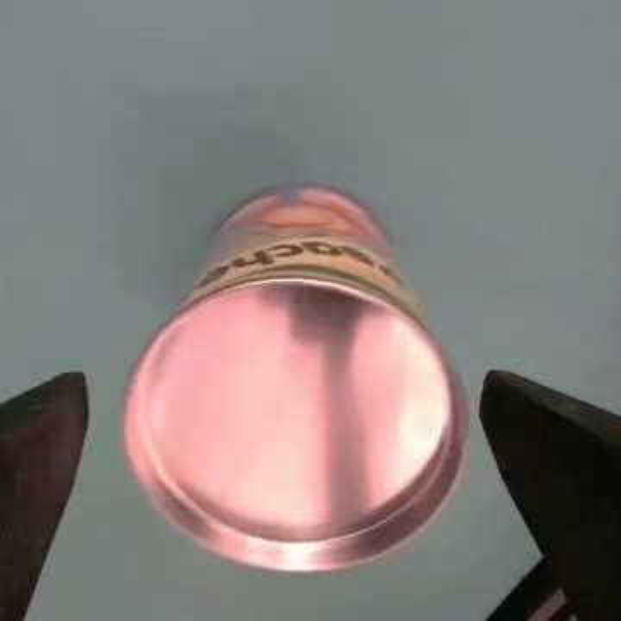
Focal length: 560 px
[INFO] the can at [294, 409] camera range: 13.0 cm
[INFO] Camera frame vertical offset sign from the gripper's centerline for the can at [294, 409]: down
